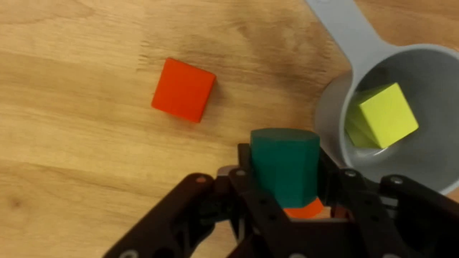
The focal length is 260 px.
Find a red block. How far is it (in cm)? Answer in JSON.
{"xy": [183, 90], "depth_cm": 16.3}
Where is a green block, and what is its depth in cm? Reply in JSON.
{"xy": [285, 173], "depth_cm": 13.5}
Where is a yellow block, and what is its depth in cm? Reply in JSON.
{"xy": [389, 114], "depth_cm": 16.7}
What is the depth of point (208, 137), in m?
0.197
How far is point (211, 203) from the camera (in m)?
0.115
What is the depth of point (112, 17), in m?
0.183
